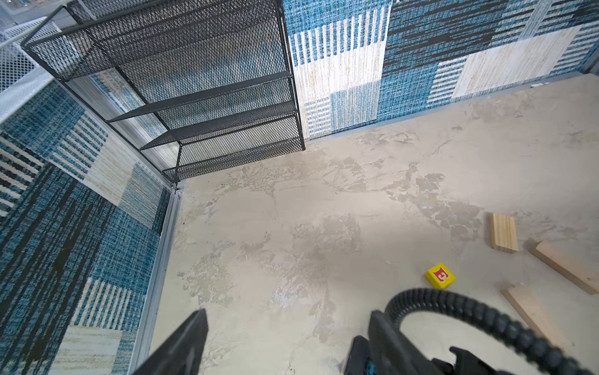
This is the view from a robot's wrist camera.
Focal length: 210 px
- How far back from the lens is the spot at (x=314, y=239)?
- 17.1 inches, roughly.
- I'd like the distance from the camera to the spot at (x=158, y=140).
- Maybe 18.2 inches.
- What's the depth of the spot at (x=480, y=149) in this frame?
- The camera is 18.6 inches from the spot at (x=480, y=149).
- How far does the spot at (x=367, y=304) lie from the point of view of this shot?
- The camera is 13.9 inches from the spot at (x=367, y=304).
